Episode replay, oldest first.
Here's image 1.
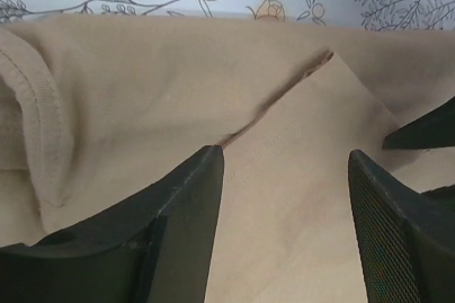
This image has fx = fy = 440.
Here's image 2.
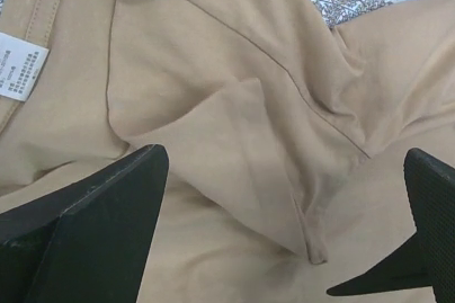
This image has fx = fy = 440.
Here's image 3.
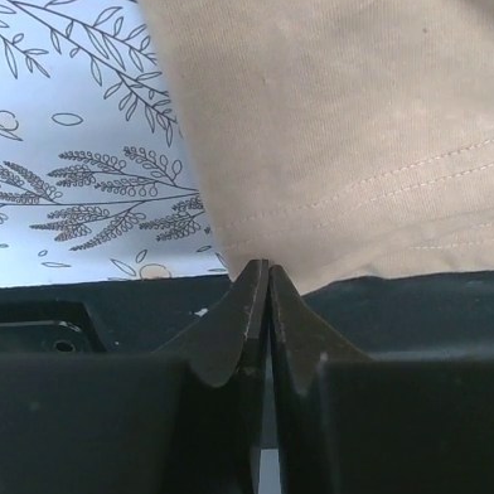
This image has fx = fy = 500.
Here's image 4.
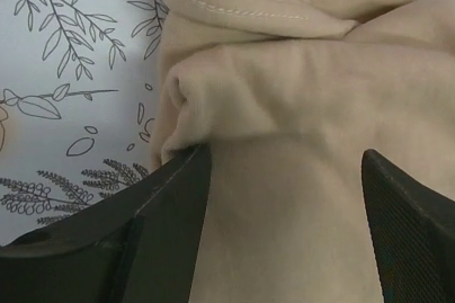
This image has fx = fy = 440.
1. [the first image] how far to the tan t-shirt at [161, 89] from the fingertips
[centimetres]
6.6 centimeters
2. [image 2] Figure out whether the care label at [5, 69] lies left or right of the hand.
left
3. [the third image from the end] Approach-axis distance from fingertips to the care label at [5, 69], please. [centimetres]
7.7 centimeters
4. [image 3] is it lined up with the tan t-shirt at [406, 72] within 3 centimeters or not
no
